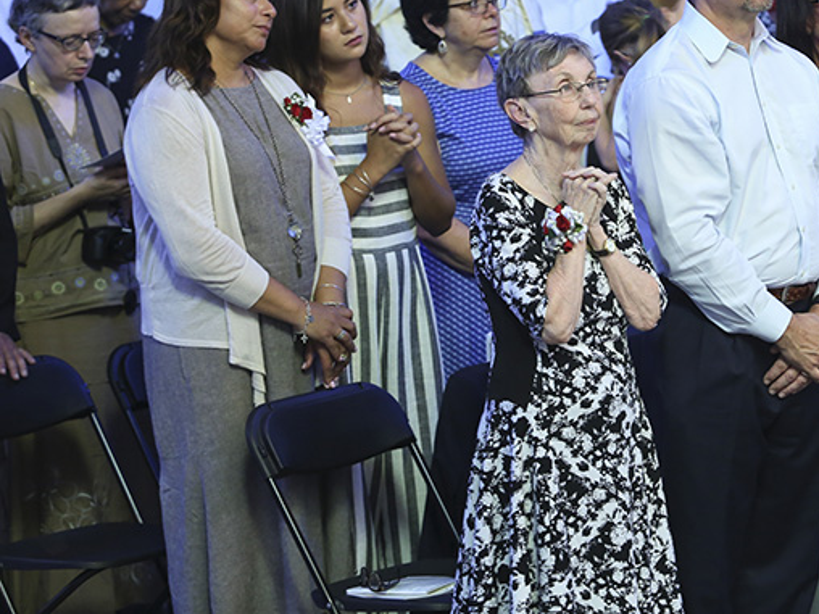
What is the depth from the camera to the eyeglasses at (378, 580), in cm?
749.2
